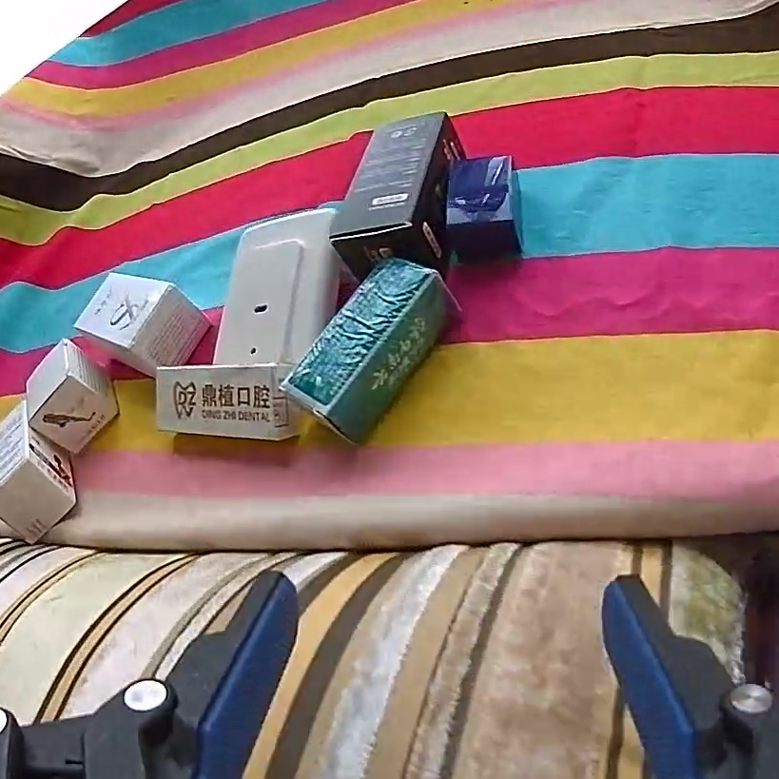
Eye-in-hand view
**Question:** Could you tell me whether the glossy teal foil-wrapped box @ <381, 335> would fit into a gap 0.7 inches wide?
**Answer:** No.

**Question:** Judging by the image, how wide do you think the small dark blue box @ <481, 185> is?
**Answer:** 1.2 inches.

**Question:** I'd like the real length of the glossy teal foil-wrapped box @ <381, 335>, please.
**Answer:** 2.7 inches.

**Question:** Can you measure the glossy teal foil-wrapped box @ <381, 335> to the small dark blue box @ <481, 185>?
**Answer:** 3.3 inches.

